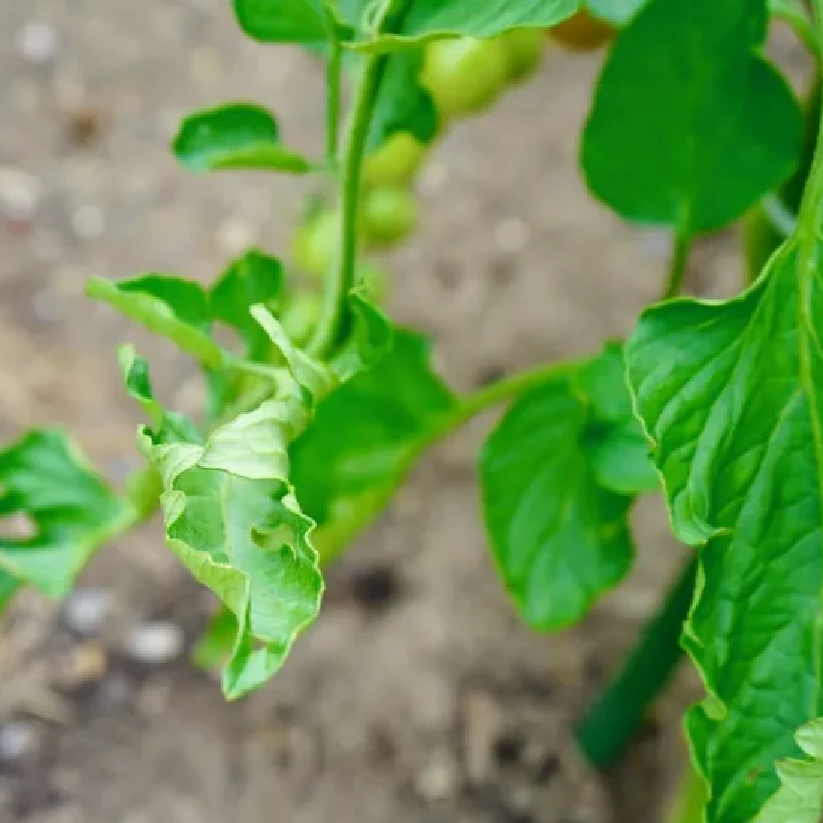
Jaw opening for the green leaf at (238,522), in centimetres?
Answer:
approx. 2.6 centimetres
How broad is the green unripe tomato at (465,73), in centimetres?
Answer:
approx. 2.6 centimetres
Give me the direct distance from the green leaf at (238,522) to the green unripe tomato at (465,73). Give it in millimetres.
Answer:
approx. 227 millimetres
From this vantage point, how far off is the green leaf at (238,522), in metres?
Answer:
approx. 0.415 metres
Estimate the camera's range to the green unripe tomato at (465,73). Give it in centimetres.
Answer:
approx. 59.3 centimetres
